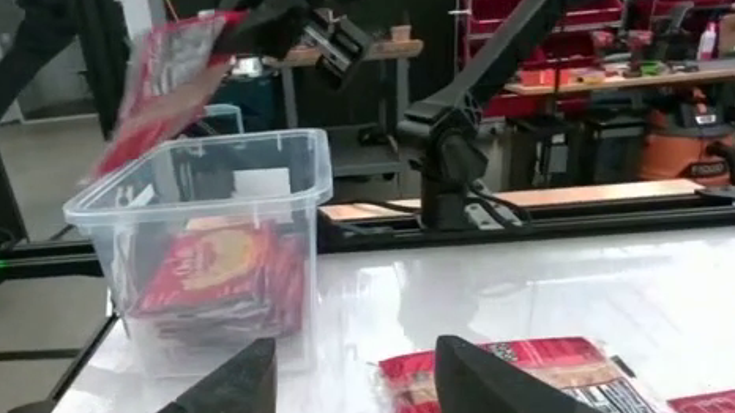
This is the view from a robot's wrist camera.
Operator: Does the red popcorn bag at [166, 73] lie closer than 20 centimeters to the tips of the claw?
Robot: no
